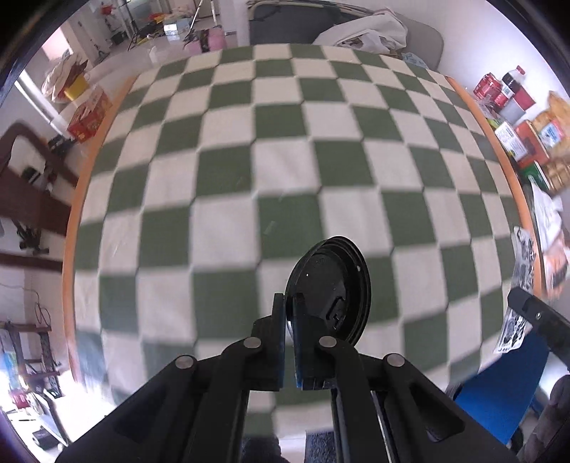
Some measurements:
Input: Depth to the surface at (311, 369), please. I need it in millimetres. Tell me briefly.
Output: The distance from the camera to the surface at (311, 369) is 64 mm.
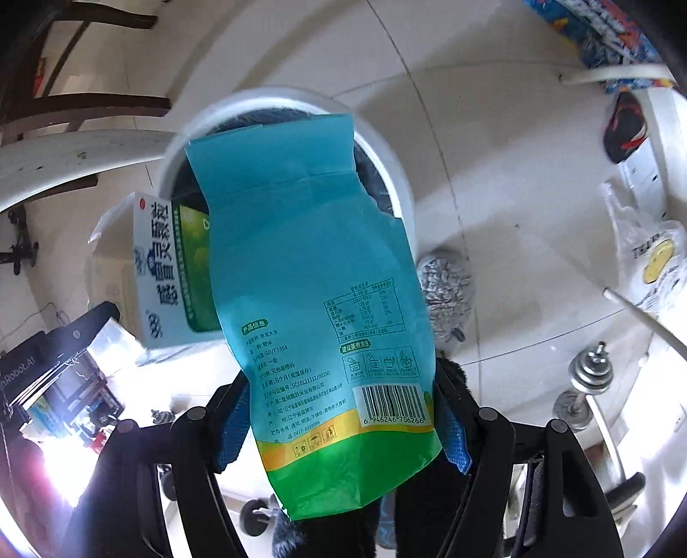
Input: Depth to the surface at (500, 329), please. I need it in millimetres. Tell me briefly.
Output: The distance from the camera to the surface at (500, 329) is 476 mm.
